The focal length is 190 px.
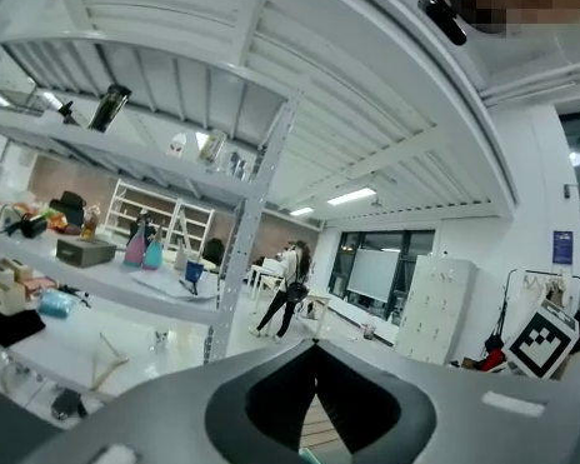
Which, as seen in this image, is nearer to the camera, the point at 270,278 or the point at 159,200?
the point at 270,278

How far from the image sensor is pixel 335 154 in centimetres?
267.2

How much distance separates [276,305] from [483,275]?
3.159 metres

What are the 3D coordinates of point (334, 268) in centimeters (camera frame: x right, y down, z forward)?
(128.6, 105.7, 532.4)

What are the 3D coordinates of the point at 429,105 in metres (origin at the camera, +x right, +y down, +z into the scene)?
(1.025, -1.011, 1.085)

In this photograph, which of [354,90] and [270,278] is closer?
[354,90]

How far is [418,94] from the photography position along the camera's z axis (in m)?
1.048

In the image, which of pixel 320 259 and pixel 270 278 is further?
pixel 320 259

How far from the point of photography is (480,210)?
2170 mm

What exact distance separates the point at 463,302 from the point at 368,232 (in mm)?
3155

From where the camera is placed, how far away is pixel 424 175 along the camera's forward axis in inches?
90.58

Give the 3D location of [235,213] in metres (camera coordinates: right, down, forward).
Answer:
(-0.324, -0.113, 1.127)

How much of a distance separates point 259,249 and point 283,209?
1.360m

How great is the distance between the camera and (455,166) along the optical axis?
73.16 inches

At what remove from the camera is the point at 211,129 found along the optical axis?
3.509 feet

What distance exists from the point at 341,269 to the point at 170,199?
5.258 meters

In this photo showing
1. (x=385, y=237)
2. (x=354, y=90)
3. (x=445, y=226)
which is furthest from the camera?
(x=385, y=237)

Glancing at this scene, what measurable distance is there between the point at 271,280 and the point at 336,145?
2270 mm

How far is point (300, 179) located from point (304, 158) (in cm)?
92.5

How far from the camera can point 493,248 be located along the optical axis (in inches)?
74.73

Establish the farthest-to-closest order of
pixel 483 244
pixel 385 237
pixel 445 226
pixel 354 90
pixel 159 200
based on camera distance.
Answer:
pixel 159 200, pixel 385 237, pixel 445 226, pixel 483 244, pixel 354 90

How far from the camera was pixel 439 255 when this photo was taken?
2.732 m

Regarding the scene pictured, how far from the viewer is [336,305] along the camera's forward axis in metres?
5.005
